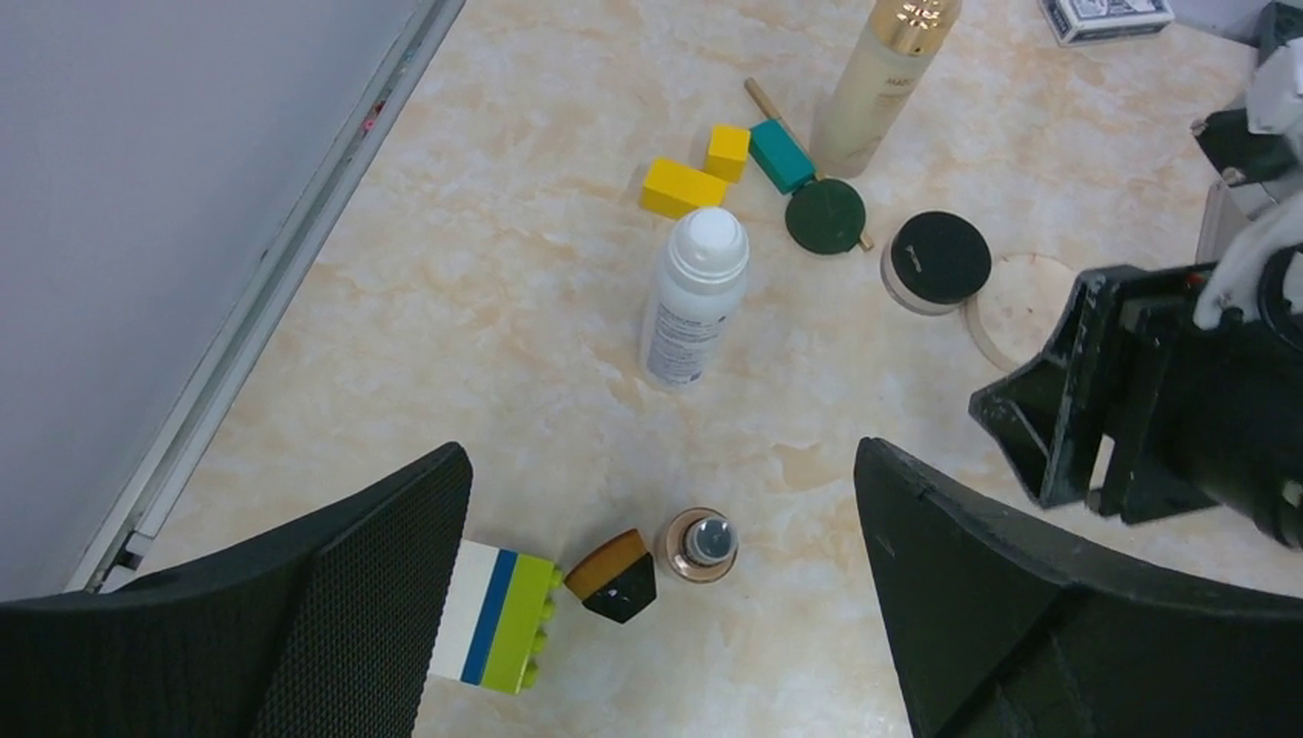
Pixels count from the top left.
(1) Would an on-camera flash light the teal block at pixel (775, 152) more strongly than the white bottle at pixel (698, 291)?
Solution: No
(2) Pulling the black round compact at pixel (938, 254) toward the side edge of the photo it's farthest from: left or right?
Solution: Left
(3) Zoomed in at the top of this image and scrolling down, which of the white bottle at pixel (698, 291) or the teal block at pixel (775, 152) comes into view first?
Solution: The teal block
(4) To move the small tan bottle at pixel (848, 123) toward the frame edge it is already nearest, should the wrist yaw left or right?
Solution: Left
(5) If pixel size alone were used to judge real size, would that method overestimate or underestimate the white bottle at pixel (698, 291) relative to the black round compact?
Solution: Overestimate
